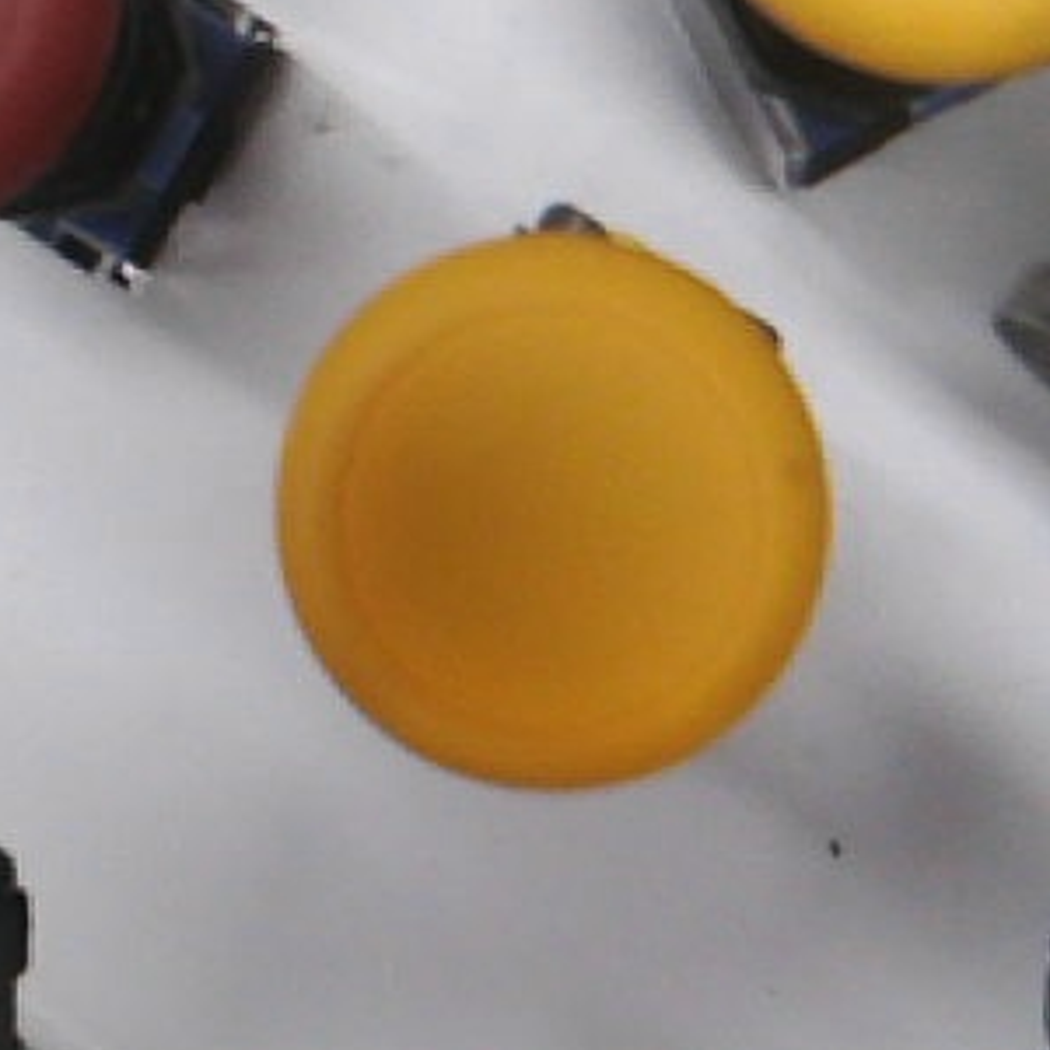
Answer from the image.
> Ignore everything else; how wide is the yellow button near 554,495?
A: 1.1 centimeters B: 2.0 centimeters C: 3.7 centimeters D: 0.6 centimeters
C: 3.7 centimeters
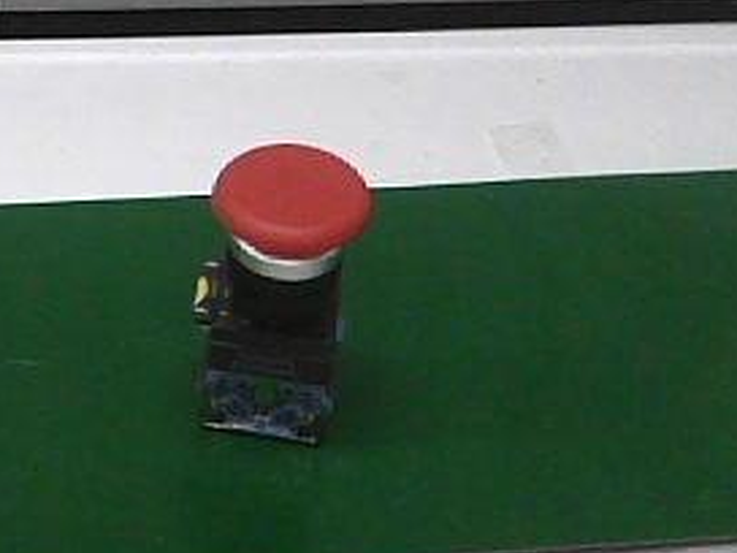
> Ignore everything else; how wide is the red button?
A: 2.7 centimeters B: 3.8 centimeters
B: 3.8 centimeters
